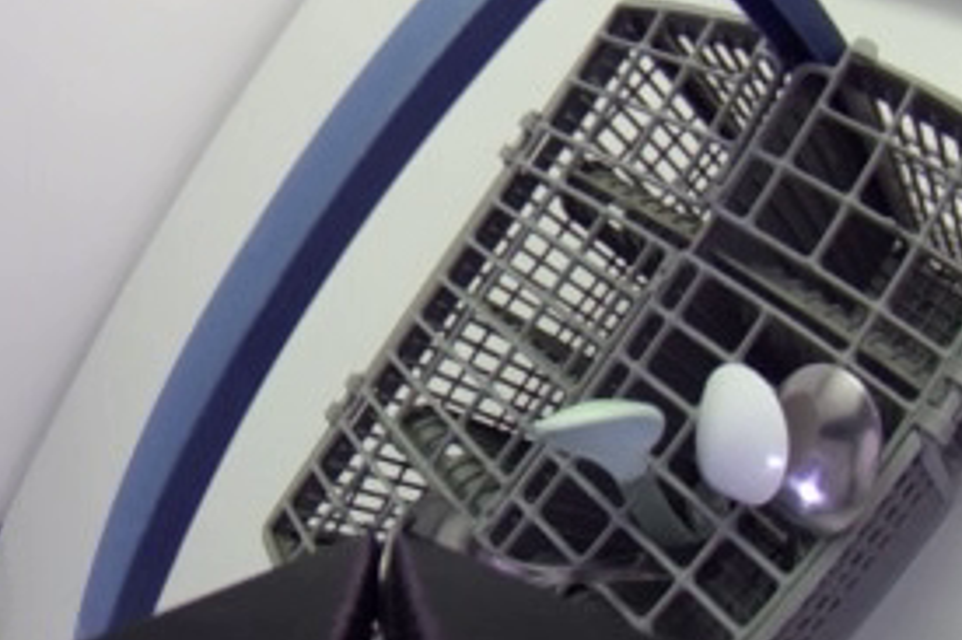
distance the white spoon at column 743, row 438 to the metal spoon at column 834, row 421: 0.018 meters
